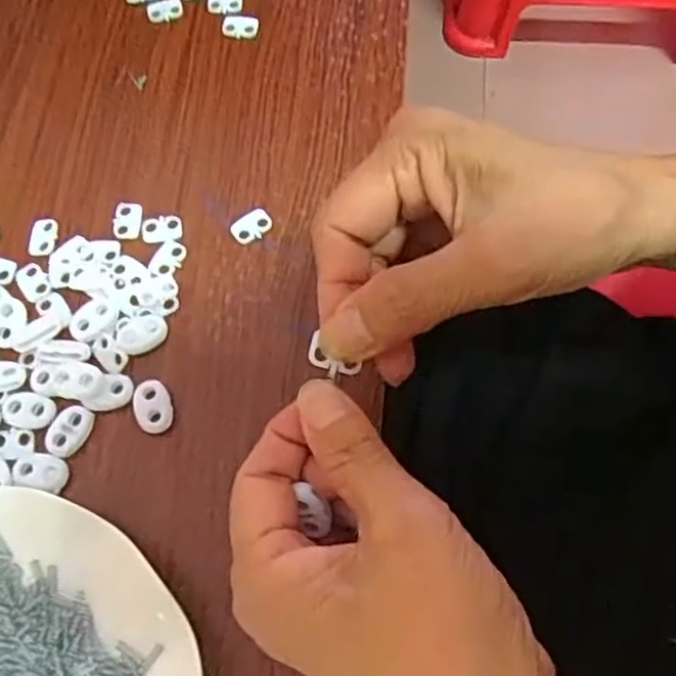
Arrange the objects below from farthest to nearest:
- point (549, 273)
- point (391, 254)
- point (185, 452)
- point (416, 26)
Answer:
point (416, 26)
point (185, 452)
point (391, 254)
point (549, 273)

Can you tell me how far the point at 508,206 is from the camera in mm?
223

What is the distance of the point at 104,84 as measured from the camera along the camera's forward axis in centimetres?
38.0

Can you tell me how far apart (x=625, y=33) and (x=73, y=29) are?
93.0 cm

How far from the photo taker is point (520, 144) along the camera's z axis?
0.234 meters

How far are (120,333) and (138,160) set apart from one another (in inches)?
3.68

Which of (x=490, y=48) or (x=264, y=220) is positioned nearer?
(x=264, y=220)

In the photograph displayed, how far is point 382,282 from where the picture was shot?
23.1 centimetres

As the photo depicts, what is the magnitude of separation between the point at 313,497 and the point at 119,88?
250 mm

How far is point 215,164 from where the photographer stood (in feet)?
1.184

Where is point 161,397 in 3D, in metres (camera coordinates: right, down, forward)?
(-0.076, 0.025, 0.315)

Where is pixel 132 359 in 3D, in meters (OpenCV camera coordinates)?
(-0.090, 0.009, 0.321)

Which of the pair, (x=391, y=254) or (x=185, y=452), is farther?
(x=185, y=452)

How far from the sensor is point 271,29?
1.281 ft

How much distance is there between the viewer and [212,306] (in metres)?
0.336

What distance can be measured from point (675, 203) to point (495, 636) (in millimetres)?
150

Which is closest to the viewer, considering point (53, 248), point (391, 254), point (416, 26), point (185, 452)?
point (391, 254)

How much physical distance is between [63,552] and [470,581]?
0.528 ft

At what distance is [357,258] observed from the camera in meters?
0.246

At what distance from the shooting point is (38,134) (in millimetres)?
368

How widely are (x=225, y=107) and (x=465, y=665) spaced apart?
0.288 m

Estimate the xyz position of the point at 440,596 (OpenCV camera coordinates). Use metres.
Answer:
(0.027, 0.067, 0.194)
